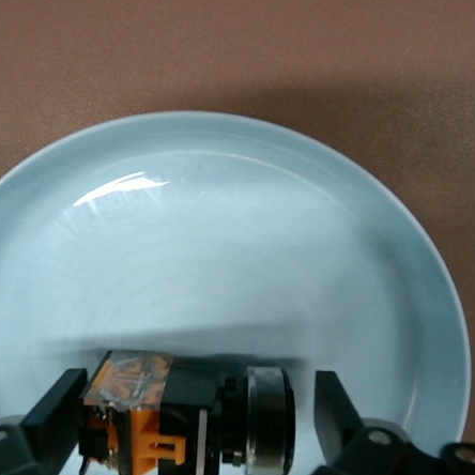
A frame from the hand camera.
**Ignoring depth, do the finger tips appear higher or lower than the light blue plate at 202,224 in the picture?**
The finger tips are lower in the picture.

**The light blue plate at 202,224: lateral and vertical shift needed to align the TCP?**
The alignment correction needed for the light blue plate at 202,224 in the gripper's own frame is 0.2 centimeters to the right and 6.9 centimeters up.

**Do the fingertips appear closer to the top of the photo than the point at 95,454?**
Yes.

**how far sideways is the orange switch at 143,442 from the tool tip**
The TCP must translate sideways to align with the orange switch at 143,442, by 1.5 centimeters to the left.

